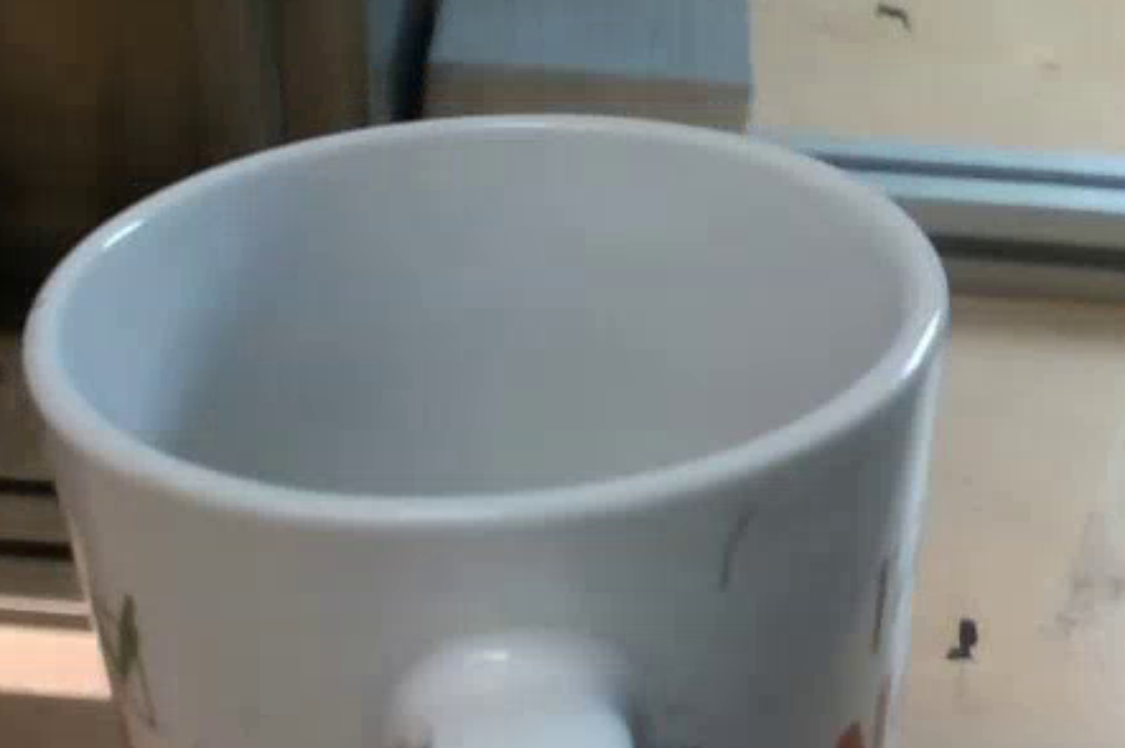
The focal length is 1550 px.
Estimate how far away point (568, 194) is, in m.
0.16
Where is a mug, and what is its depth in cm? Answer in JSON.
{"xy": [489, 408], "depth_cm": 17.8}
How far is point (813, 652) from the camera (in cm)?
12.8
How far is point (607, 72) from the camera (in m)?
0.36
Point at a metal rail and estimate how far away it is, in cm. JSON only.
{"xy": [1075, 194], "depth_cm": 42.1}
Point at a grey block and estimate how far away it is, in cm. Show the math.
Position in the image: (591, 3)
Edge pixels: (439, 15), (747, 15)
Apparent span = 747 − 439 = 308 px
True span ≈ 7.6 cm
Distance = focal length × true span ÷ apparent span = 1550 × 7.6 ÷ 308 = 38.2 cm
